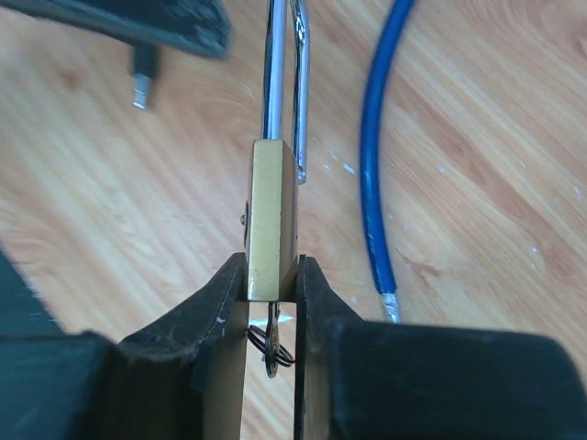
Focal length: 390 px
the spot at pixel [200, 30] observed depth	13 centimeters.
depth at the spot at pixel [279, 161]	11 centimeters.
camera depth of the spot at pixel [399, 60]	24 centimeters.
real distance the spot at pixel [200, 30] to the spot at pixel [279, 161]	5 centimeters.
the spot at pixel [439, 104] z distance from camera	23 centimeters.
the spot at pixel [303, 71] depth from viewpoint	16 centimeters.
